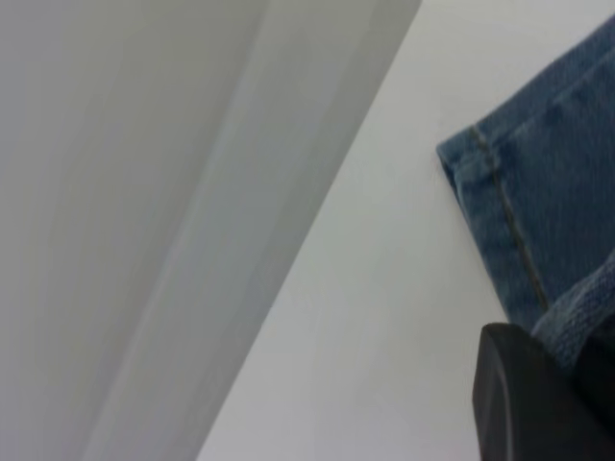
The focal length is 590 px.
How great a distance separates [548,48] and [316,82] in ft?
0.41

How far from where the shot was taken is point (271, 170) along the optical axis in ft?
1.11

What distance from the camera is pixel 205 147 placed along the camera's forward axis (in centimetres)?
34.3

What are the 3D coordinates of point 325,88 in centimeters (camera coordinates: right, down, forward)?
(0.6, -8.2, 32.5)

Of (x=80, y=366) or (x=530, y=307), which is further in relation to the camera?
(x=80, y=366)

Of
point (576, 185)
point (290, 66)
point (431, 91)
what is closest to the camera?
point (576, 185)

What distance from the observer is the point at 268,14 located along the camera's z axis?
13.09 inches

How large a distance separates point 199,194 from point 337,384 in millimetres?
141

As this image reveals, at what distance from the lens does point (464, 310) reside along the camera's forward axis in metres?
0.25

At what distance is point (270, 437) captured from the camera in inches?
11.85

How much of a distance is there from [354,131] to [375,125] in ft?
0.04

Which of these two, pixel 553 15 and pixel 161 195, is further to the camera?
pixel 161 195

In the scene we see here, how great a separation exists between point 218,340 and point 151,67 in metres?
0.16

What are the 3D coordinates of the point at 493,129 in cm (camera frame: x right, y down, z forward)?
(7.8, -4.7, 25.6)

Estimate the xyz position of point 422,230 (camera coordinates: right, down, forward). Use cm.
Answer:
(5.0, -0.3, 27.3)

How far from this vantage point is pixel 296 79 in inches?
13.21

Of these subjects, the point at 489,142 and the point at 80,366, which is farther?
the point at 80,366

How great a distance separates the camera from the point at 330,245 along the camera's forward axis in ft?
0.99

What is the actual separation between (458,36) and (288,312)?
0.16 metres

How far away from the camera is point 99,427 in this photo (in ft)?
1.24

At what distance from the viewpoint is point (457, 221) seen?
26.4 centimetres

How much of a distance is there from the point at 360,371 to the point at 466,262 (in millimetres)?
72

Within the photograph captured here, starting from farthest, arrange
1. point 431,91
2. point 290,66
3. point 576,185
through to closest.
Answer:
point 290,66, point 431,91, point 576,185
